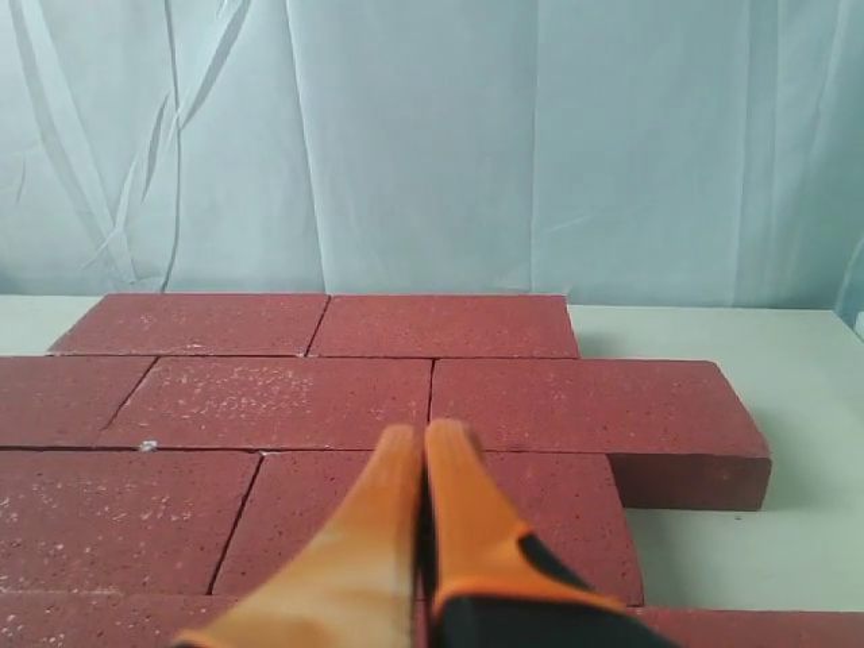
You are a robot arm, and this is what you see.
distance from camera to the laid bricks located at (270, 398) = 53 cm.
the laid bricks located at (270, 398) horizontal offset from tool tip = 12 cm to the left.
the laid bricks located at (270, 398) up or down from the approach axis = Down.
